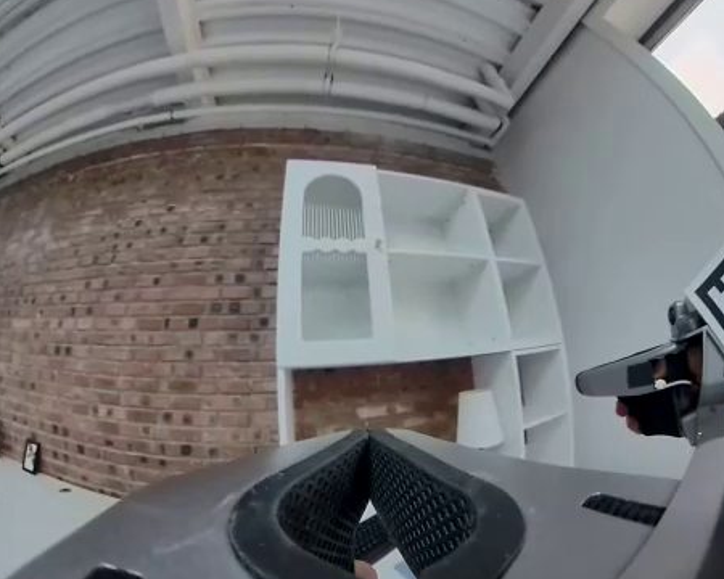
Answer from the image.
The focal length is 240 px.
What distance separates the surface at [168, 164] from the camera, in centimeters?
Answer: Around 97.7 cm
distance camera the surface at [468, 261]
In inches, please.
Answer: Around 31.1 in
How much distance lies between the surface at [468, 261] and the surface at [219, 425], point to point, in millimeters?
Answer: Around 1032 mm
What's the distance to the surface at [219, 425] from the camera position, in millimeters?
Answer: Around 692 mm
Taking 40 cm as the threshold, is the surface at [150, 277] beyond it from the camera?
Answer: Yes
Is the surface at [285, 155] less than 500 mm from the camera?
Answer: No
